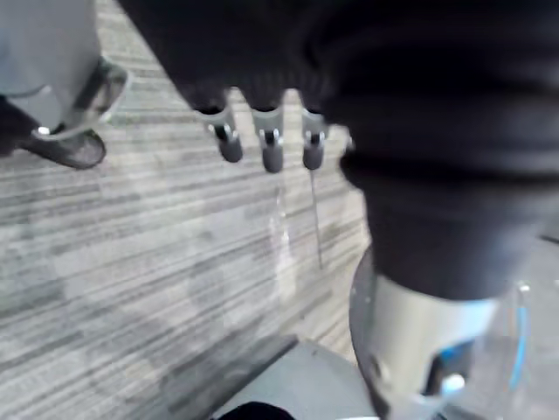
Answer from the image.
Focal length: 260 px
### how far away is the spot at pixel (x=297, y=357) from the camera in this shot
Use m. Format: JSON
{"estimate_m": 0.659}

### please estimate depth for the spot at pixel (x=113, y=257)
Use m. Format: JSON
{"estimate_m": 0.418}

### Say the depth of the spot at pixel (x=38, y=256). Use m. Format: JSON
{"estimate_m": 0.358}

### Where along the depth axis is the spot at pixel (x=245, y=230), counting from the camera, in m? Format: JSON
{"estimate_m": 0.591}

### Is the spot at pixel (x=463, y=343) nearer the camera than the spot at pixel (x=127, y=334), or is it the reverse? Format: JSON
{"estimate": "spot at pixel (x=463, y=343)"}

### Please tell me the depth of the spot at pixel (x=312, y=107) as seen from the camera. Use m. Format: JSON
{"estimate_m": 0.114}

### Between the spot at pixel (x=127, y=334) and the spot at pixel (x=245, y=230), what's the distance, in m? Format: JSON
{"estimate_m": 0.285}

